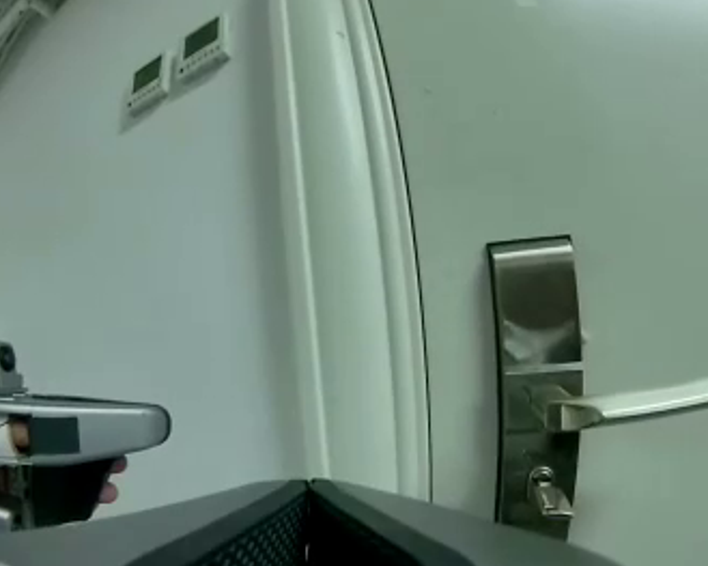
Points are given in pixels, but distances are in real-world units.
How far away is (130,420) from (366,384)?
18.8 cm

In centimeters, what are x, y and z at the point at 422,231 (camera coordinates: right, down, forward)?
(6.0, -4.5, 28.6)

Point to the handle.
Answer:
(646, 403)

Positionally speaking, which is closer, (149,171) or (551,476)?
(551,476)

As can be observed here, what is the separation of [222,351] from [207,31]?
0.44 metres

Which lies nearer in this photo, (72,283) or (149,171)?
(149,171)

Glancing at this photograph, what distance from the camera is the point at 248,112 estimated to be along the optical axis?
0.35m

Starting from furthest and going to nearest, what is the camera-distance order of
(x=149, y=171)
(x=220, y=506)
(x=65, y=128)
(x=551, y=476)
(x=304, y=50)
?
1. (x=65, y=128)
2. (x=149, y=171)
3. (x=304, y=50)
4. (x=551, y=476)
5. (x=220, y=506)

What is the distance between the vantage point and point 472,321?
0.27 m

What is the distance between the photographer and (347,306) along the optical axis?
281mm

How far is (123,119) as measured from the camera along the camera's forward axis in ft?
1.41

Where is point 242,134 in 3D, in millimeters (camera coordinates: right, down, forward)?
(-123, -173, 346)

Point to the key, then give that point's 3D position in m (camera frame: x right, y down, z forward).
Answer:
(551, 498), at (0.174, 0.175, 0.223)

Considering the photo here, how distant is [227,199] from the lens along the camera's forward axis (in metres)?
0.35

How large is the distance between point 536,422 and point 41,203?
2.987 ft

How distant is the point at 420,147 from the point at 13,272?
3.078 ft

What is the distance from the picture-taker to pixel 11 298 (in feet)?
1.83

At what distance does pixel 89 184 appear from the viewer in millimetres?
447

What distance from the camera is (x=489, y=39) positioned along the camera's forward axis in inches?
10.88
